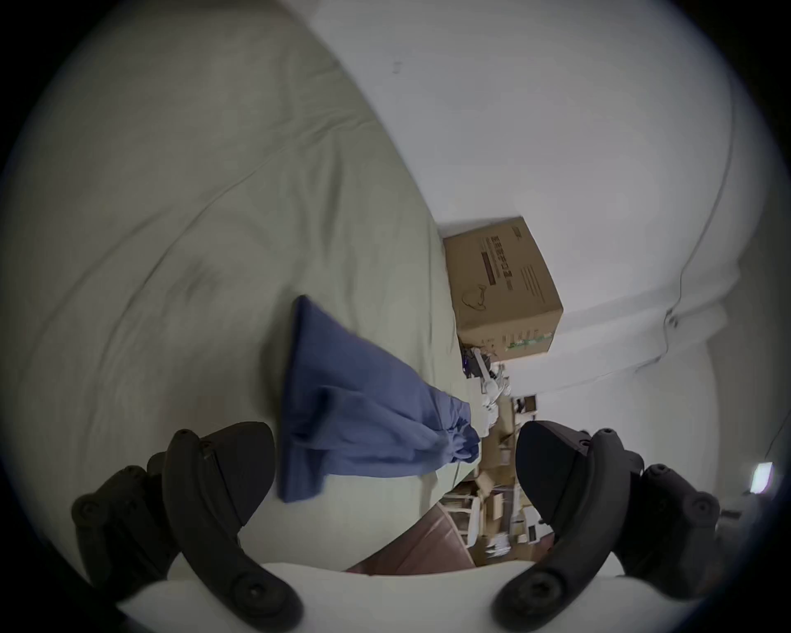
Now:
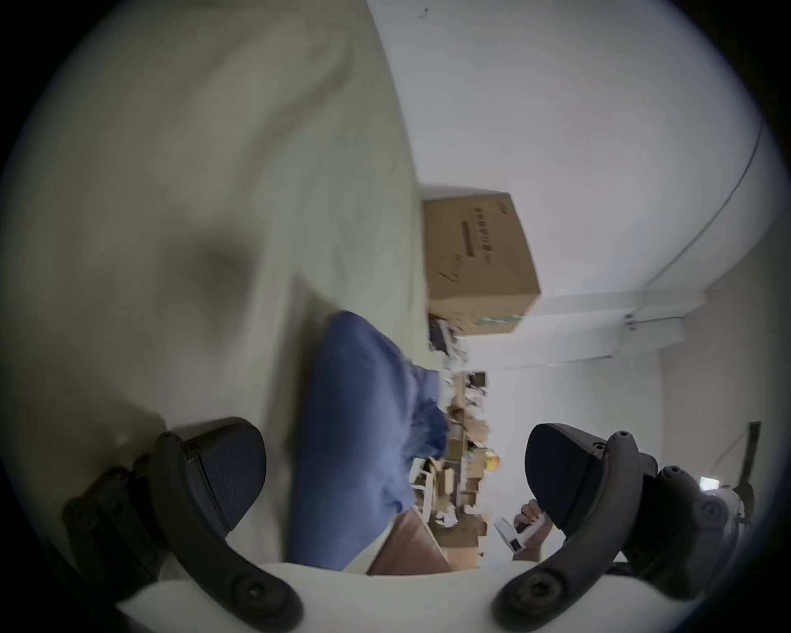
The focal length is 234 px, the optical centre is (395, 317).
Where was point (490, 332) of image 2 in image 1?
[526, 353]
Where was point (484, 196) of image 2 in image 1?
[499, 223]
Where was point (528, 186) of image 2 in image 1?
[538, 205]
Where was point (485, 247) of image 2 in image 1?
[505, 274]
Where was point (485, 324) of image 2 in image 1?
[518, 346]
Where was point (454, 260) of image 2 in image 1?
[479, 291]
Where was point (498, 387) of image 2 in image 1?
[547, 408]
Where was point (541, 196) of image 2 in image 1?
[552, 212]
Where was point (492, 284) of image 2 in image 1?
[516, 308]
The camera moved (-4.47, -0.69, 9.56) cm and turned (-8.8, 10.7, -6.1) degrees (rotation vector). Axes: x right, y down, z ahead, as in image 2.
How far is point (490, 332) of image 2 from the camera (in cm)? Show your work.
In image 1: (526, 353)
Lens distortion: too large to triangulate
Depth by eye ≈ 132.1 cm
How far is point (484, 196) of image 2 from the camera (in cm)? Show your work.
In image 1: (499, 223)
Lens distortion: too large to triangulate
Depth by eye ≈ 107.7 cm
